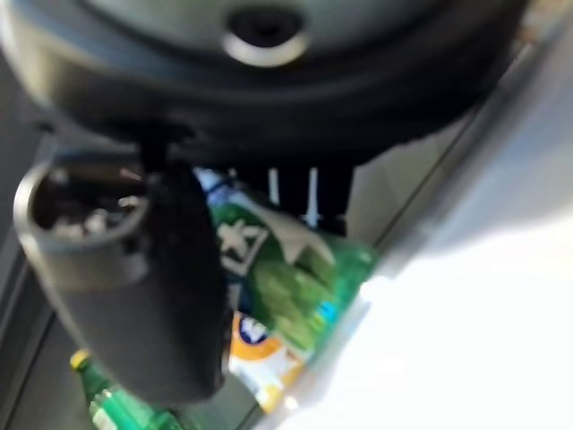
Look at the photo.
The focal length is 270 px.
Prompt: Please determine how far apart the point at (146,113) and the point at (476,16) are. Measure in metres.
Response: 0.065 metres

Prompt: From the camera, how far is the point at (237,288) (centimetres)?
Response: 9.1 centimetres

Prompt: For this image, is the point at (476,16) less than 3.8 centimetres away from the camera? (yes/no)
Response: No

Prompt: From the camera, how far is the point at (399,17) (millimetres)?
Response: 49 millimetres

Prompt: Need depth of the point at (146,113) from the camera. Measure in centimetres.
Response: 5.2 centimetres

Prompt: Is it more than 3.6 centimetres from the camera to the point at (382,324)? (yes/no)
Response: Yes

